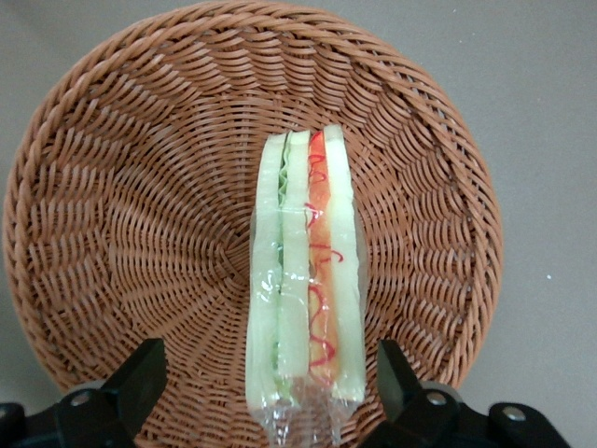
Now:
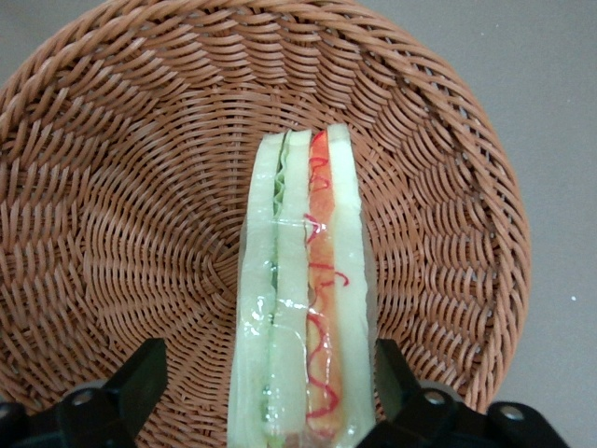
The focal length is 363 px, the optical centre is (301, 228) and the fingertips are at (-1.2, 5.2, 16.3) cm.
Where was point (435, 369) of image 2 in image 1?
[423, 340]
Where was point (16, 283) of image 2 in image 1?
[53, 271]
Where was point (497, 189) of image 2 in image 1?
[472, 179]
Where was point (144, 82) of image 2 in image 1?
[162, 92]
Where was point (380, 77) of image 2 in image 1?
[368, 84]
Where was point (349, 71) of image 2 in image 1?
[341, 78]
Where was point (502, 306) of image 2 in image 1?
[478, 281]
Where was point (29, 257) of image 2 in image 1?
[63, 248]
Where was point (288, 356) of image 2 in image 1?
[294, 317]
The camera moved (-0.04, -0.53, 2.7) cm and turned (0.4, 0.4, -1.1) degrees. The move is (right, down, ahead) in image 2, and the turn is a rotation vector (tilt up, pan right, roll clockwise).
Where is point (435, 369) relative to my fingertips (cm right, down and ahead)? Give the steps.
In image 1: (423, 340)
Lens distortion: small
Corrected for the turn = (423, 340) rotated by (-0.4, -0.4, 1.1) degrees = (418, 345)
Disparity in y = 345 - 369 = -24 px
Pixels from centre = 345 - 228 = 117 px
Depth = (focal length * move down - pixels from centre * move ahead) / disparity = (363 * (-0.53) - 117 * 2.7) / (-24) = (-192.39 - 315.9) / (-24) = -508.29 / (-24) = 21.2 cm
Right of the camera = (x - centre x) * depth / focal length = (435 - 301) * 21.2 / 363 = 7.8 cm
Down from the camera = (y - centre y) * depth / focal length = (369 - 228) * 21.2 / 363 = 8.2 cm
From the fingertips = (right, down, depth) - fingertips = (7.8, 8.2, 21.2) - (-1.2, 5.2, 16.3) = (9.0, 3.0, 4.9) cm
Between the fingers? no
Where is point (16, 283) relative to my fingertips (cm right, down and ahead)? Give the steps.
In image 1: (53, 271)
Lens distortion: small
Corrected for the turn = (53, 271) rotated by (-0.4, -0.4, 1.1) degrees = (48, 269)
Disparity in x = 48 - 16 = 32 px
Pixels from centre = 48 - 301 = -253 px
Depth = (focal length * move right - pixels from centre * move ahead) / disparity = (363 * (-0.04) - (-253) * 2.7) / 32 = (-14.52 - (-683.1)) / 32 = 668.58 / 32 = 20.9 cm
Right of the camera = (x - centre x) * depth / focal length = (16 - 301) * 20.9 / 363 = -16.4 cm
Down from the camera = (y - centre y) * depth / focal length = (283 - 228) * 20.9 / 363 = 3.2 cm
From the fingertips = (right, down, depth) - fingertips = (-16.4, 3.2, 20.9) - (-1.2, 5.2, 16.3) = (-15.2, -2.0, 4.6) cm
Between the fingers? no
